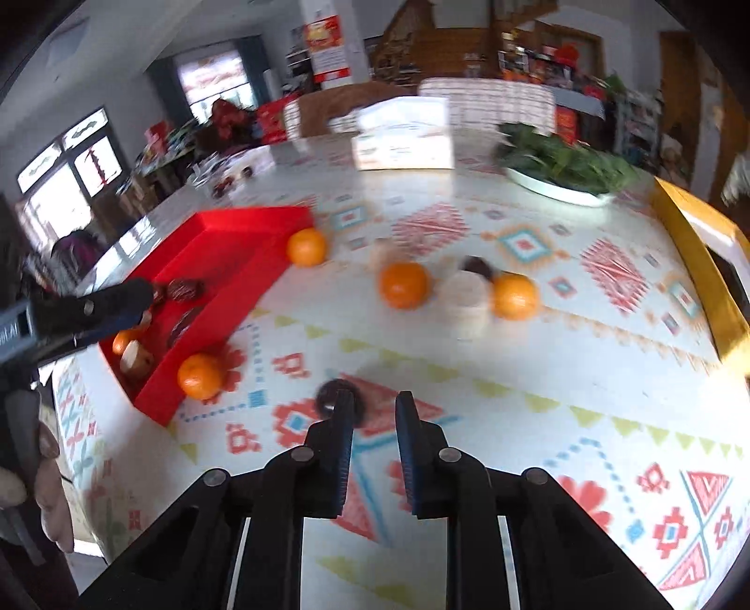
To back away from the red tray located at 235,250, should the gripper move toward the right or left side of the image? Answer: right
Photographed from the same distance, which would take up fewer pixels in the image, the small orange located at 404,282 or the tissue box located at 402,147? Answer: the small orange
